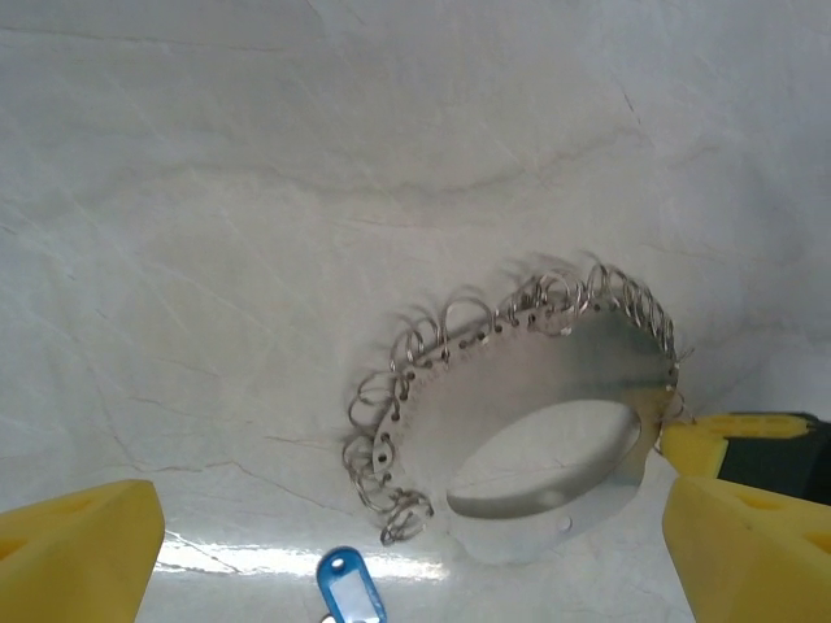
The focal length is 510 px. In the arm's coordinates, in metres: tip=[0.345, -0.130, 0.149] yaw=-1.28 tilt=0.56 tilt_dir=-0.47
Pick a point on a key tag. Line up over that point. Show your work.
Key tag: pixel (351, 593)
Going straight down, the gripper lands at: (286, 382)
Error right in the image ≈ 0.026 m
Error up in the image ≈ -0.098 m
Image right, in the arm's axes = (cos(yaw), sin(yaw)) = (cos(-1.28), sin(-1.28)) = (0.287, -0.958)
Image up, in the arm's axes = (-sin(yaw), cos(yaw)) = (0.958, 0.287)
Move = error right * image right + error up * image up = 0.026 * (0.287, -0.958) + (-0.098) * (0.958, 0.287) = (-0.086, -0.053) m
Target = tip + move = (0.345, -0.130) + (-0.086, -0.053) = (0.259, -0.183) m
Distance to move = sqrt((-0.086)^2 + (-0.053)^2) = 0.101 m
Already lined up (within 0.02 m)? 0.101 >= 0.02, so no
